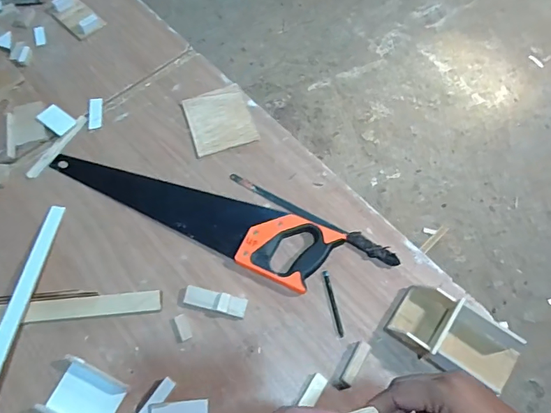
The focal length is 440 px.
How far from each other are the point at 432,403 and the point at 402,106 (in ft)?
5.345

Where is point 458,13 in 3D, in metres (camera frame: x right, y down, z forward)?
(0.893, -0.944, 2.150)

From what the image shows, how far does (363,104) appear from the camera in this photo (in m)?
1.813

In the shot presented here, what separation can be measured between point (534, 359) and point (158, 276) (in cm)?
123.7

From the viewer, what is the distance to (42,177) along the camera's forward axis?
78.3cm

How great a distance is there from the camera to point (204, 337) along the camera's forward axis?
65.6 centimetres

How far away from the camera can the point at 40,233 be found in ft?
2.363

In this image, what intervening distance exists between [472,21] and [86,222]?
2.096 metres

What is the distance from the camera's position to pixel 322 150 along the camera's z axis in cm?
169.3

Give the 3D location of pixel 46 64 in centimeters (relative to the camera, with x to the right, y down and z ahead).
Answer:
(-48.3, -29.9, 89.8)

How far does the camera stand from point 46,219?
0.729 metres

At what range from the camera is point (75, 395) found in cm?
61.8

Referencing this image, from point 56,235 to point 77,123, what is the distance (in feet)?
0.768

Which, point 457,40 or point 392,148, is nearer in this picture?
point 392,148

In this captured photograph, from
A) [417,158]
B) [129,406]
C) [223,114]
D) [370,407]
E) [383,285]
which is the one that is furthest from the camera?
[417,158]

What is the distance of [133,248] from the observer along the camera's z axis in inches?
28.44

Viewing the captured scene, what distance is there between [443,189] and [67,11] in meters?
1.344

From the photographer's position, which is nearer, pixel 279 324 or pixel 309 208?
pixel 279 324

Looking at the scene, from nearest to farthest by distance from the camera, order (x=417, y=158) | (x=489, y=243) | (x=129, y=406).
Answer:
1. (x=129, y=406)
2. (x=489, y=243)
3. (x=417, y=158)

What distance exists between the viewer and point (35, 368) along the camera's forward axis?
0.636 metres

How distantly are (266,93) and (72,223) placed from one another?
125.3cm

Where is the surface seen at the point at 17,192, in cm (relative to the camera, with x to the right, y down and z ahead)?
(-46.1, -2.4, 76.5)
